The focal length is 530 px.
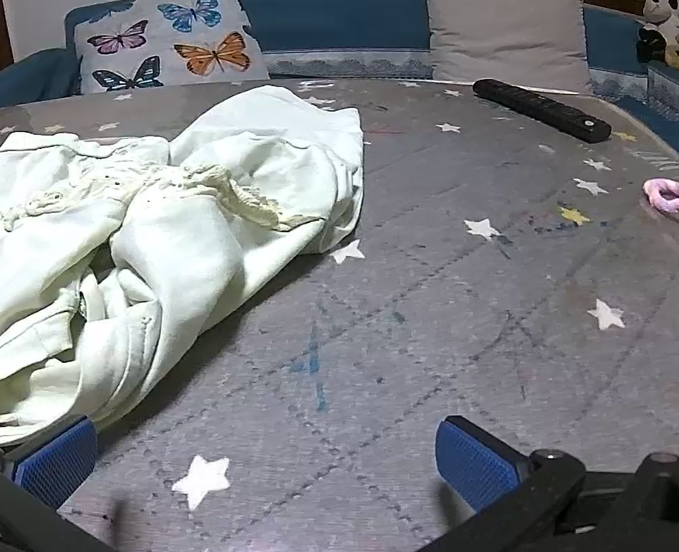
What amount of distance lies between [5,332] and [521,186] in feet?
1.111

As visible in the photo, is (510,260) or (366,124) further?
(366,124)

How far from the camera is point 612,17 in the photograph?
1662 millimetres

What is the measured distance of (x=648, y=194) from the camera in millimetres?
359

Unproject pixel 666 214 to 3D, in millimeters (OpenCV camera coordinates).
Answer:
(251, -47, 342)

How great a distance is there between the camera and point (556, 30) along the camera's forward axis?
161.1 cm

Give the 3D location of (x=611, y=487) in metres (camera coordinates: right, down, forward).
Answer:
(0.053, 0.039, 0.084)

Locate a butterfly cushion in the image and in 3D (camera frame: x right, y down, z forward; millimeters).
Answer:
(171, 38), at (-530, -789, 1537)

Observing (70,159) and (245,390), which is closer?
(245,390)

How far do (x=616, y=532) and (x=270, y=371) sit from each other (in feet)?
0.545

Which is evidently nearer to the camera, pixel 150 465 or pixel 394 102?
pixel 150 465

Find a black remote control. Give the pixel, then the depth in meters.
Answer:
(541,110), 0.490 meters

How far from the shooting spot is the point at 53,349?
0.191 metres

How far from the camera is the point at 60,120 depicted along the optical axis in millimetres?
517

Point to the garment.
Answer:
(153, 257)

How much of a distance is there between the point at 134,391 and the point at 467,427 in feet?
0.400

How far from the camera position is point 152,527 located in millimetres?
149

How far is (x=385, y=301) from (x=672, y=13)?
2182 millimetres

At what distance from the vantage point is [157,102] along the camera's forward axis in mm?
538

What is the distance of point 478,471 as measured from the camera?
111 millimetres
